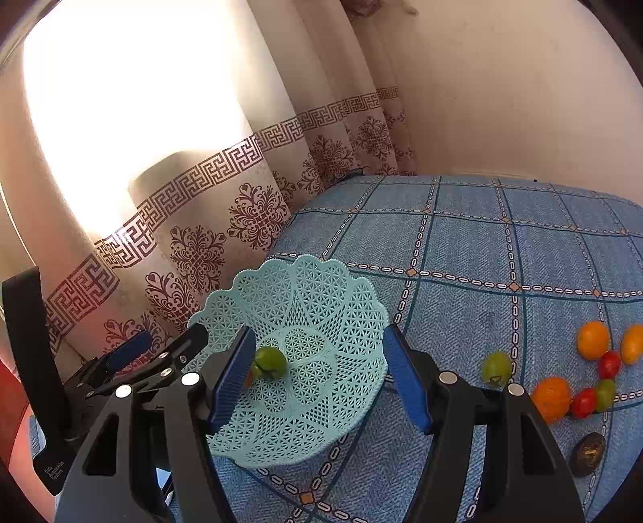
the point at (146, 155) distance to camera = 297 mm
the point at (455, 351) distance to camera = 194 mm
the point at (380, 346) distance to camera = 181 mm
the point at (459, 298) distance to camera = 233 mm
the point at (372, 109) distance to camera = 615 mm
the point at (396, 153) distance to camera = 970 mm
